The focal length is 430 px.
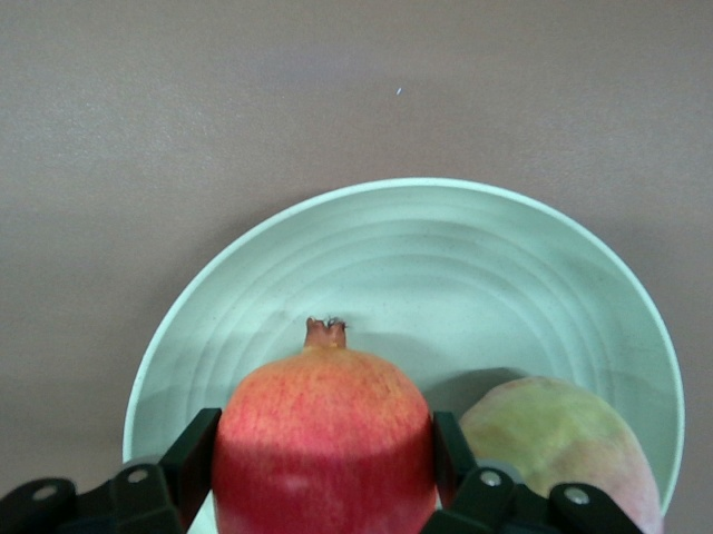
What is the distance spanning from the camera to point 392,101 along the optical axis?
0.578 ft

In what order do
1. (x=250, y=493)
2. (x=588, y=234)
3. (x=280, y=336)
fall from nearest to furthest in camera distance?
(x=250, y=493)
(x=588, y=234)
(x=280, y=336)

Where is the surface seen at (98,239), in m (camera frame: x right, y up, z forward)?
(-0.108, 0.012, 0.177)

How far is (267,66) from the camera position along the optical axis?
0.560ft

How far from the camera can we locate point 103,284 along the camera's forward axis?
180mm

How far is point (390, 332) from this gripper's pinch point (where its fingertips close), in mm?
47

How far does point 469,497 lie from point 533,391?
80 millimetres

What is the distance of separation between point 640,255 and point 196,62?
208mm

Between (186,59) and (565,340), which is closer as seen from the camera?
(186,59)

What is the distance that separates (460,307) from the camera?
0.616 feet

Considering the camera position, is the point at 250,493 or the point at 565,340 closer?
the point at 250,493

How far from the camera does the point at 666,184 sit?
0.191m

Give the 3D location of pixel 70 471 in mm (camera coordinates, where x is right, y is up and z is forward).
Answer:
(-131, -92, 193)

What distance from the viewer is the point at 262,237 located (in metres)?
0.155

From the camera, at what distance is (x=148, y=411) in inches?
6.57

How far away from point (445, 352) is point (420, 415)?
5.0cm

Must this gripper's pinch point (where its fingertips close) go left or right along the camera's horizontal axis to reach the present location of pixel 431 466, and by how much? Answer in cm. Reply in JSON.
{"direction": "right", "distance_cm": 3.5}

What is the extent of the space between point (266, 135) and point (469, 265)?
10.0 centimetres

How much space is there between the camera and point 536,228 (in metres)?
0.169

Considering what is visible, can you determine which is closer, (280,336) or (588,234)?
(588,234)

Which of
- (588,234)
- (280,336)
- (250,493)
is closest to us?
(250,493)

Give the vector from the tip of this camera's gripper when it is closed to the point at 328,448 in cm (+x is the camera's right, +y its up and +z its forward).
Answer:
(0.2, 0.7, -3.8)

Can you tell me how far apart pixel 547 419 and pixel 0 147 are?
23.4 centimetres

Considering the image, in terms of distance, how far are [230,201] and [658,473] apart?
0.217 m

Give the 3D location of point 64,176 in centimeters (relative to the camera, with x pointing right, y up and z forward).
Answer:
(-11.9, 3.7, 17.2)

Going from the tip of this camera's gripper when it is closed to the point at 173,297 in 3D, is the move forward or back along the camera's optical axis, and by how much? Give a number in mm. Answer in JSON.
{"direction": "forward", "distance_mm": 19}

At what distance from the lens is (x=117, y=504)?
0.100 m
